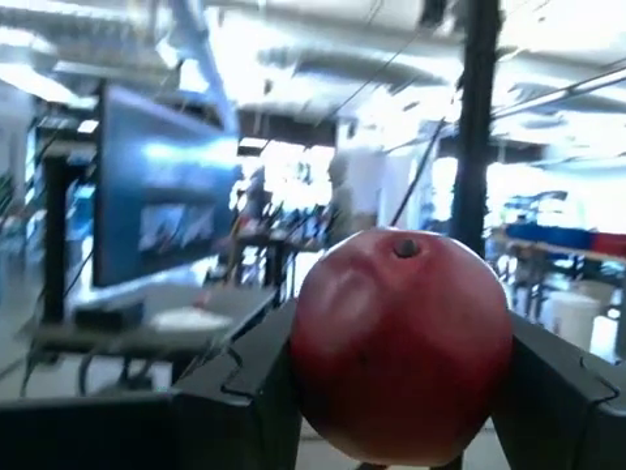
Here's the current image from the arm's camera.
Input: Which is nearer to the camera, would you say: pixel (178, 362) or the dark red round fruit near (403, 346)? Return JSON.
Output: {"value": "dark red round fruit near (403, 346)"}
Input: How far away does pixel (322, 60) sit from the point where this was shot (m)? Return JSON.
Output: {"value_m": 4.11}
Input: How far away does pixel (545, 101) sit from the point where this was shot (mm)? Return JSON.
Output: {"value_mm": 4054}
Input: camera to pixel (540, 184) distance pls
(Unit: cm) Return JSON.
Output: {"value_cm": 459}
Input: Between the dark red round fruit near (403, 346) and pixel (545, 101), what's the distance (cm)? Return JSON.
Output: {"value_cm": 482}
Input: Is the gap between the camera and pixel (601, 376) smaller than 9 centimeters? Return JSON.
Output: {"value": true}
